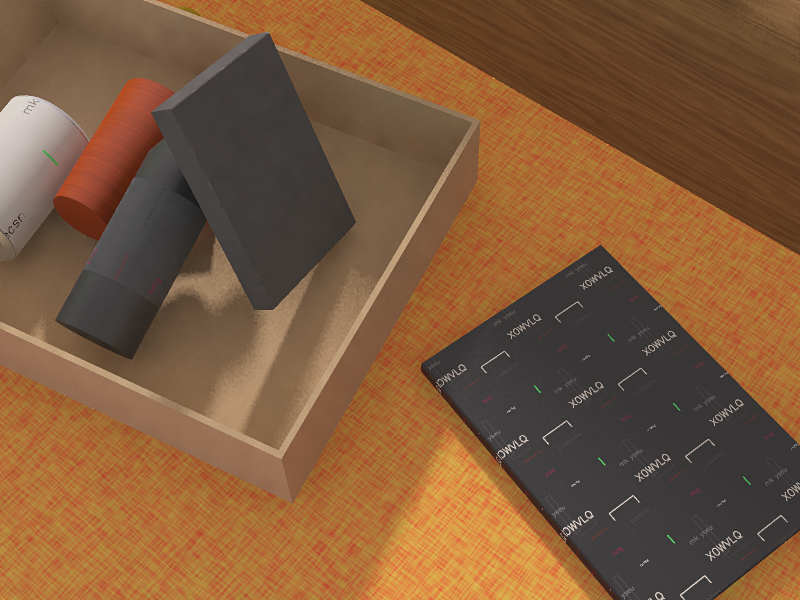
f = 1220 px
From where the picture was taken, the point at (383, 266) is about 92.0 centimeters away.
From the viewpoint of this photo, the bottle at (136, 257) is 84.3 centimeters away.
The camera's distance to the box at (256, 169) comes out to 84.4 centimeters.
